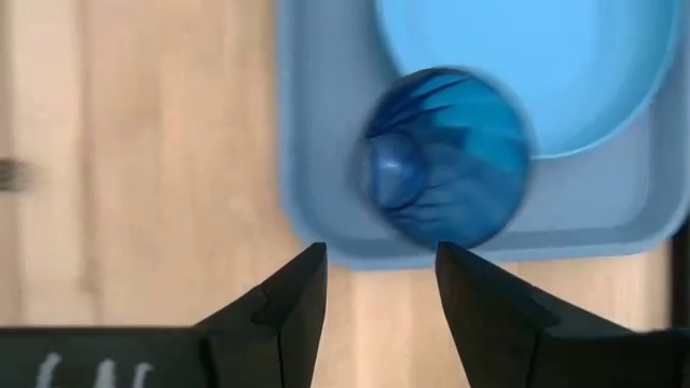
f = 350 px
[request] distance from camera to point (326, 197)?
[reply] approximately 26.5 cm
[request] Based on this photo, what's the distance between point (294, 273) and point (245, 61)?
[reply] approximately 21.9 cm
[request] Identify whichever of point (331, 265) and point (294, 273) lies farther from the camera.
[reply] point (331, 265)
